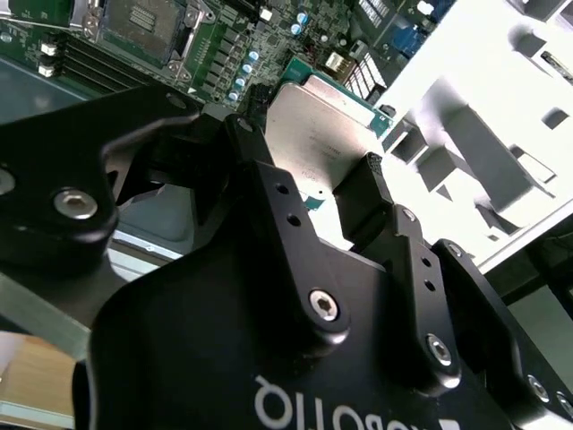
d_depth(the cpu at (322, 121), pixel (161, 116)): 4.8 cm
estimated depth of pixel (484, 158): 29.3 cm
distance from camera to pixel (541, 18): 26.4 cm
closer to viewer pixel (321, 262) vs pixel (534, 208): Pixel (321, 262)
d(pixel (161, 116), the cpu at (322, 121)): 7.0 cm
Distance (pixel (534, 208), pixel (218, 127)): 23.6 cm
camera-nearest of pixel (329, 371) and pixel (218, 127): Pixel (329, 371)
pixel (329, 371) / pixel (541, 18) distance: 32.2 cm
